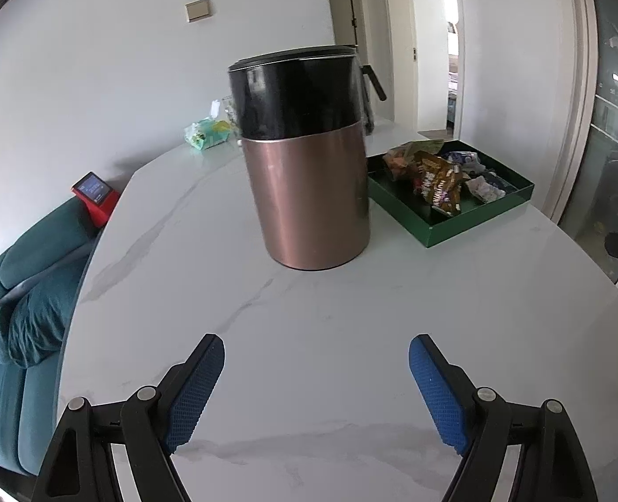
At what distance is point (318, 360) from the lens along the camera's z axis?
24.1cm

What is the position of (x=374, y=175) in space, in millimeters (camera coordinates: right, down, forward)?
(119, -141, 475)

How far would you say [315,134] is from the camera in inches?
8.88

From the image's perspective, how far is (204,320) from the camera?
0.291m

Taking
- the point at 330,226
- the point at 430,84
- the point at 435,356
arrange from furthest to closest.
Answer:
the point at 430,84
the point at 330,226
the point at 435,356

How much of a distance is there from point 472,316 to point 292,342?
196 millimetres

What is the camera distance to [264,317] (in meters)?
0.287

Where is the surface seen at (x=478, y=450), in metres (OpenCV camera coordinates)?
(0.043, 0.050, 0.044)

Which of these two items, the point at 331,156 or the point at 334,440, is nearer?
the point at 334,440

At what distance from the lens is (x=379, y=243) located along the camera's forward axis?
0.349 meters

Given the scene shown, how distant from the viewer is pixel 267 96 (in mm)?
200

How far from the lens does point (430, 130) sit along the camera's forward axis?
2.581m

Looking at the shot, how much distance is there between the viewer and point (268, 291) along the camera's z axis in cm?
31.3

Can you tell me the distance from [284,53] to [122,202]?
631mm

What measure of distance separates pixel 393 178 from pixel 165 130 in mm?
883

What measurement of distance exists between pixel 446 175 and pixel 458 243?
94mm

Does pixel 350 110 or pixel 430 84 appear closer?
pixel 350 110

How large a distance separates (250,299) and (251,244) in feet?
0.327

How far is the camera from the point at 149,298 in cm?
32.8

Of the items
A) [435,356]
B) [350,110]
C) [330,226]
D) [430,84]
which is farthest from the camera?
[430,84]

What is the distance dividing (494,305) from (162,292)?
16.63 inches

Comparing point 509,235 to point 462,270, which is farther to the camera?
point 509,235

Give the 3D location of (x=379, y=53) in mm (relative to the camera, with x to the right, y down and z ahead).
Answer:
(614, -1777, 1886)
